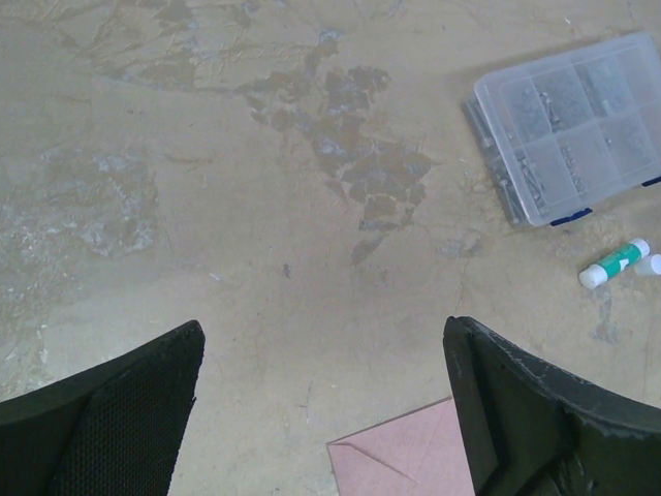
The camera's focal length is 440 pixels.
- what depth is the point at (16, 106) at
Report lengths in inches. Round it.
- Depth: 13 inches.
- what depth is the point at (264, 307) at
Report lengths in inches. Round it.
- Depth: 13 inches.
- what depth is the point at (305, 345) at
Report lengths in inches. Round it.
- Depth: 13 inches.
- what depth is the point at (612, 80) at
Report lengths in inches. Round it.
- Depth: 16 inches.
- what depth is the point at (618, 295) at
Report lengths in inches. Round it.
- Depth: 16 inches.
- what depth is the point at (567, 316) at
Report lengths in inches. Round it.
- Depth: 15 inches.
